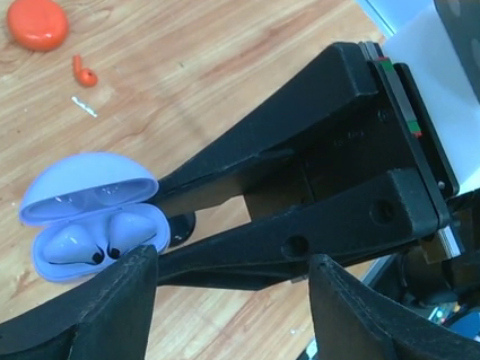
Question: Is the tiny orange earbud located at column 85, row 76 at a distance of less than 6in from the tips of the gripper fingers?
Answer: no

